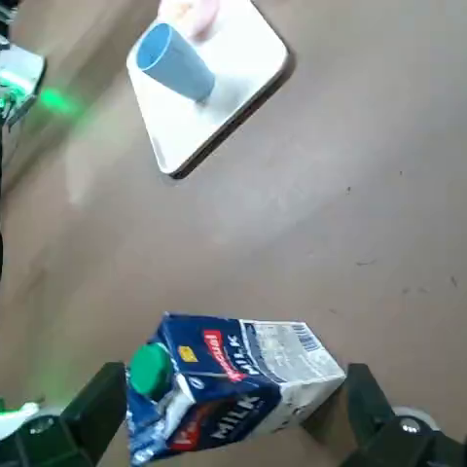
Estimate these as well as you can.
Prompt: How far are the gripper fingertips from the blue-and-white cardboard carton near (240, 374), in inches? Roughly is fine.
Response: approximately 4 in

